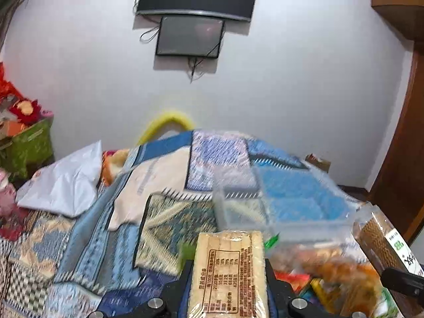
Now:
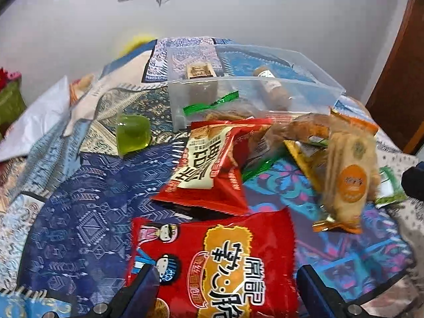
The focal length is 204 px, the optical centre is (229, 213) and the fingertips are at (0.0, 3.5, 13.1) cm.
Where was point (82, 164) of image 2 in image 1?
[142, 281]
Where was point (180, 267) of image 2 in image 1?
out of view
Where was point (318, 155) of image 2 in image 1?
[335, 291]
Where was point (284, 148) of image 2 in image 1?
[310, 285]
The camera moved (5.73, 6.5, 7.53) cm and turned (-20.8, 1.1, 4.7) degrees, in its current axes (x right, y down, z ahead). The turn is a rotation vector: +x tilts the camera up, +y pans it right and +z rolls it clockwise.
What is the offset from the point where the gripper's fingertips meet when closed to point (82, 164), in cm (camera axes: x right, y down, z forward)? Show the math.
In image 1: (142, 281)
Lens distortion: too large to triangulate
Depth by eye ~ 19.2 cm
Right of the camera ~ -17.5 cm
Down from the camera ~ -5.8 cm
From the fingertips = (right, down, depth) - fingertips = (-17.5, -5.8, 19.2) - (0.0, 3.5, 13.1) = (-17.5, -9.3, 6.1) cm
Between the fingers? no
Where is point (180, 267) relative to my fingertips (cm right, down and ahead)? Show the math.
In image 1: out of view, so can't triangulate
Depth by eye ~ 11.2 cm
Right of the camera ~ -2.8 cm
Down from the camera ~ 3.1 cm
From the fingertips = (right, down, depth) - fingertips = (-2.8, 3.1, 11.2) - (0.0, 3.5, 13.1) = (-2.8, -0.4, -1.9) cm
Between the fingers? maybe
